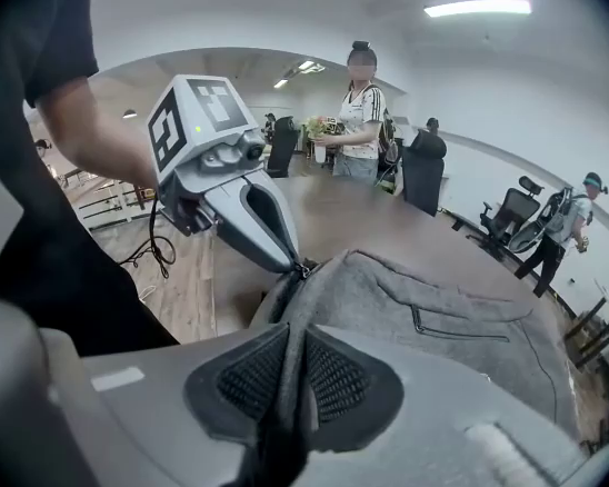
The estimated depth of the point at (x=225, y=204) from the camera is 130 mm.
Measured from the camera, the closer of the point at (x=322, y=336) and the point at (x=390, y=280) is the point at (x=322, y=336).
The point at (x=390, y=280) and the point at (x=358, y=347) sit about 152 mm from each other.
When the point at (x=347, y=356) and the point at (x=391, y=271) are compared by camera distance, the farther is the point at (x=391, y=271).
The depth of the point at (x=358, y=347) is 74 mm.
The camera depth at the point at (x=285, y=167) is 1608 mm.
